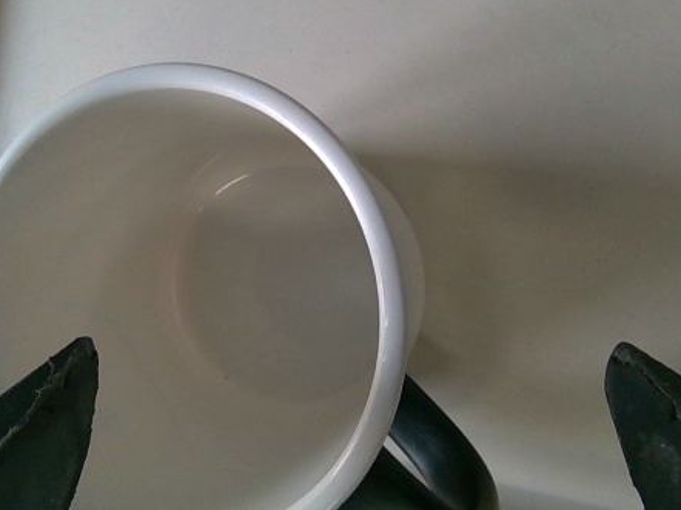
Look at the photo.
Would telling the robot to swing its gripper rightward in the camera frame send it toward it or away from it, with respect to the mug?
Away from it.

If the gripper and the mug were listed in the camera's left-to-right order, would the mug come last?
No.

